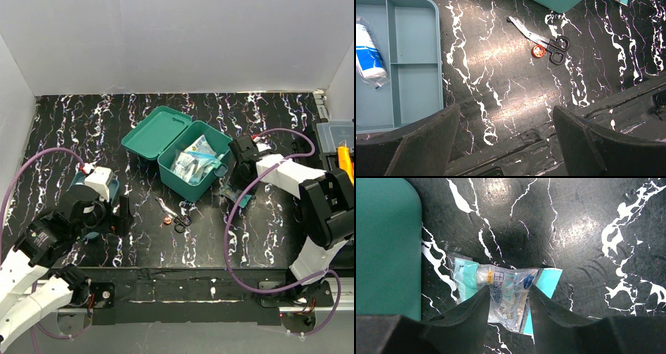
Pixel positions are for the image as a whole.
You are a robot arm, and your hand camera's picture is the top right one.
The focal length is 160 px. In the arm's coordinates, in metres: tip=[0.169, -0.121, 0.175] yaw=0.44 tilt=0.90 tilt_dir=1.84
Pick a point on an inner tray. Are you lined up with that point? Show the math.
Inner tray: pixel (416, 36)
Where the gripper would land if lowered straight down: (489, 99)
Gap right in the picture ≈ -0.131 m
Gap up in the picture ≈ 0.111 m
Picture right, in the arm's axes = (cos(yaw), sin(yaw)) = (cos(0.44), sin(0.44)) = (0.905, 0.426)
Picture up, in the arm's axes = (-sin(yaw), cos(yaw)) = (-0.426, 0.905)
Move = gap right × picture right + gap up × picture up = -0.131 × (0.905, 0.426) + 0.111 × (-0.426, 0.905) = (-0.166, 0.045) m
New position = tip + move = (0.169, -0.121) + (-0.166, 0.045) = (0.003, -0.076) m
Distance to move = √((-0.166)² + 0.045²) = 0.172 m
Lined up (within 0.02 m)? 0.172 ≥ 0.02, so no
